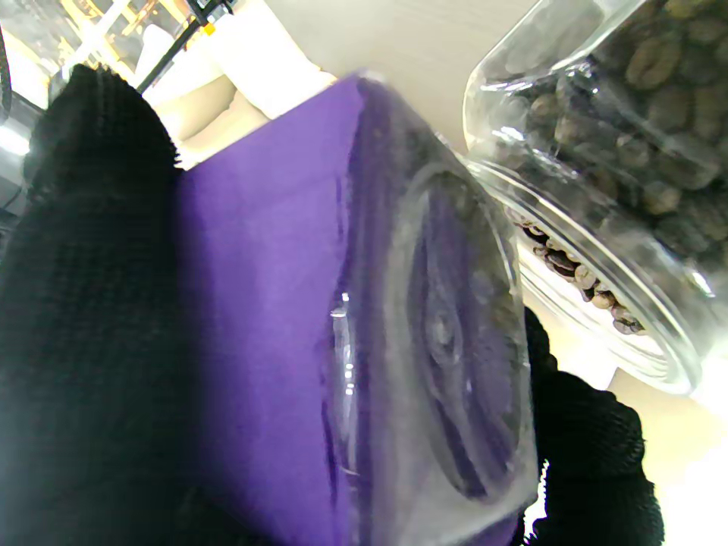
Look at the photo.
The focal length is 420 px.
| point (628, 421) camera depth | 11 cm. |
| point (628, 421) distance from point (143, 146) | 12 cm. |
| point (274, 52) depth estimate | 94 cm. |
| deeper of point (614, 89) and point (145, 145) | Point (614, 89). |
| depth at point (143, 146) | 6 cm. |
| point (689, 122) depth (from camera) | 8 cm. |
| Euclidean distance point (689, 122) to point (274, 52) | 101 cm. |
